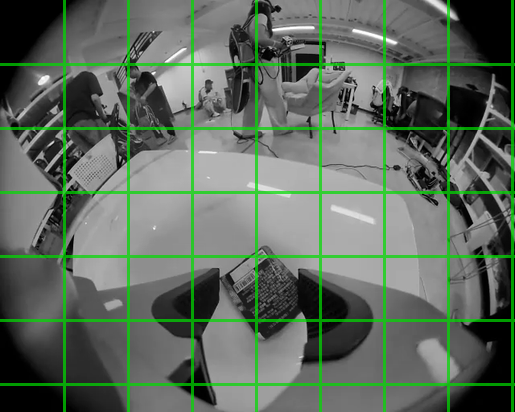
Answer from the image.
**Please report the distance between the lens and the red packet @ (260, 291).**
Roughly 89 mm from the viewpoint.

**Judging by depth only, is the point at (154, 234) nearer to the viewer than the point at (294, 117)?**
Yes

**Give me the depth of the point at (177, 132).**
That's 2293 mm.

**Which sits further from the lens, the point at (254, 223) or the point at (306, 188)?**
The point at (306, 188) sits farther back.

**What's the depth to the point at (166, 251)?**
Approximately 131 mm.

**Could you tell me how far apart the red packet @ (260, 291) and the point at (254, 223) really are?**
Just about 73 mm.

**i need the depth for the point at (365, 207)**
Somewhere near 136 mm.

